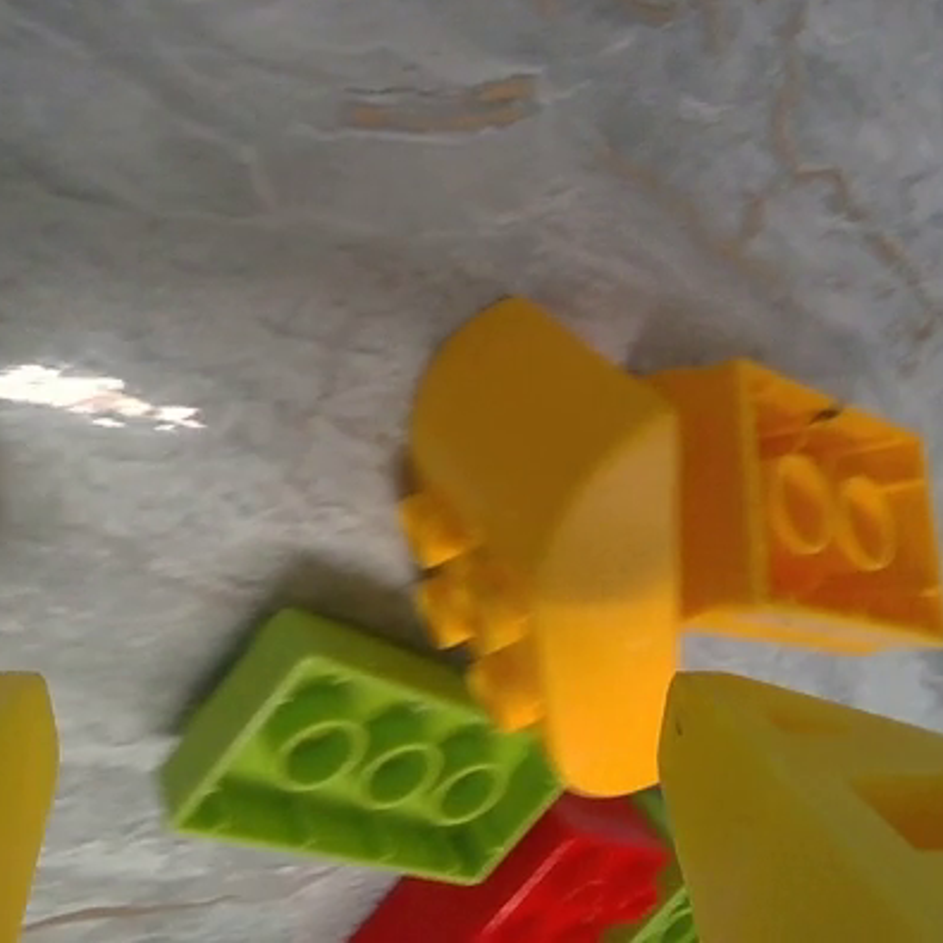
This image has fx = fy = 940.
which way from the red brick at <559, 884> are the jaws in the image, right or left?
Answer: left
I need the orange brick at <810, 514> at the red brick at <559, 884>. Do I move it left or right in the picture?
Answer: left
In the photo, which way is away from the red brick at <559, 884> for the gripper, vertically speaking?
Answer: up
